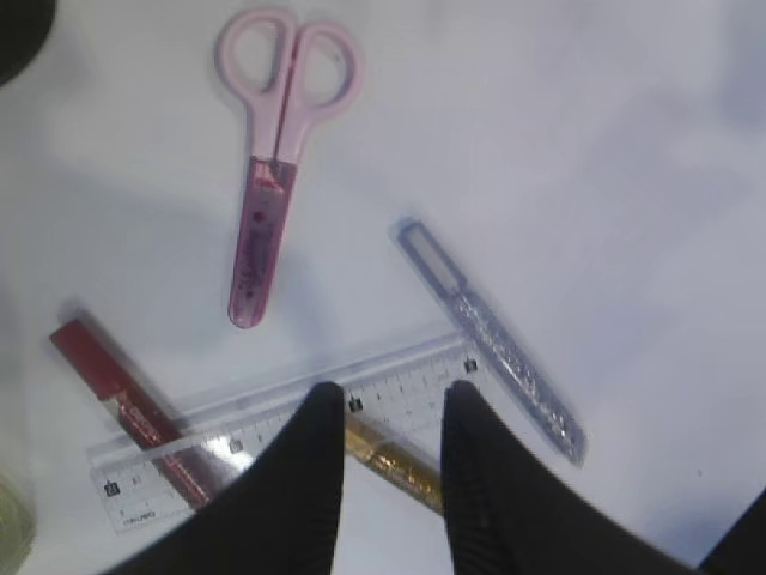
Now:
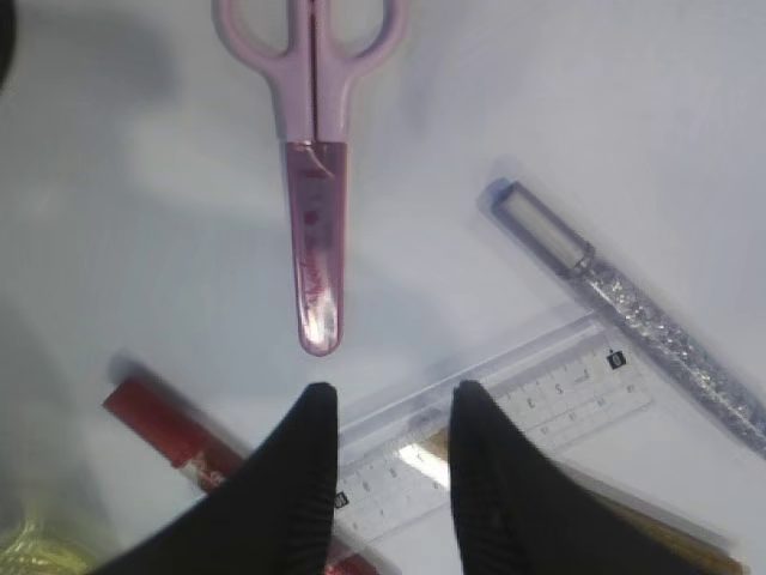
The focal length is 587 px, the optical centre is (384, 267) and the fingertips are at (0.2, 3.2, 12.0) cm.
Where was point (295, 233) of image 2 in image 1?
[242, 226]
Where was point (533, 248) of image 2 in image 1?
[423, 272]
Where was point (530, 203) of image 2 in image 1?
[426, 238]
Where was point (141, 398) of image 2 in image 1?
[84, 336]
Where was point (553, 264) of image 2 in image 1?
[436, 286]
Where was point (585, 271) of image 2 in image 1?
[458, 295]
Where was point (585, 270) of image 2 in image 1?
[458, 294]
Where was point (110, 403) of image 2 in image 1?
[55, 337]
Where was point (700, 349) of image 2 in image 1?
[531, 368]
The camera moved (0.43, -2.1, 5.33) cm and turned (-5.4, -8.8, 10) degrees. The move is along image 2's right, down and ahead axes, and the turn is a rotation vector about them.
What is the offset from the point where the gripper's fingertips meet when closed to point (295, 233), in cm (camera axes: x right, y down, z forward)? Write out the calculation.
Match in image 1: (242, 226)
Lens distortion: small
Without the rotation = (242, 226) rotated by (5.4, 8.8, -10) degrees = (324, 189)
Shift in y = 189 - 233 = -44 px
Pixels from centre = 189 - 267 = -78 px
Depth = (focal length * move down - pixels from centre * move ahead) / shift = (587 * (-2.1) - (-78) * 5.33) / (-44) = (-1232.7 - (-415.74)) / (-44) = -816.96 / (-44) = 18.6 cm
Right of the camera = (x - centre x) * depth / focal length = (295 - 384) * 18.6 / 587 = -2.8 cm
Down from the camera = (y - centre y) * depth / focal length = (233 - 267) * 18.6 / 587 = -1.1 cm
From the fingertips = (right, down, depth) - fingertips = (-2.8, -1.1, 18.6) - (0.2, 3.2, 12.0) = (-3.0, -4.3, 6.6) cm
Is that point where the fingertips would close? no
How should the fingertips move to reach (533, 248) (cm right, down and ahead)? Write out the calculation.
Match in image 1: (423, 272)
Lens distortion: small
Without the rotation = (423, 272) rotated by (5.4, 8.8, -10) degrees = (511, 201)
Shift in y = 201 - 248 = -47 px
Pixels from centre = 201 - 267 = -66 px
Depth = (focal length * move down - pixels from centre * move ahead) / shift = (587 * (-2.1) - (-66) * 5.33) / (-47) = (-1232.7 - (-351.78)) / (-47) = -880.92 / (-47) = 18.7 cm
Right of the camera = (x - centre x) * depth / focal length = (533 - 384) * 18.7 / 587 = 4.7 cm
Down from the camera = (y - centre y) * depth / focal length = (248 - 267) * 18.7 / 587 = -0.6 cm
From the fingertips = (right, down, depth) - fingertips = (4.7, -0.6, 18.7) - (0.2, 3.2, 12.0) = (4.5, -3.8, 6.7) cm
Is that point where the fingertips would close? no
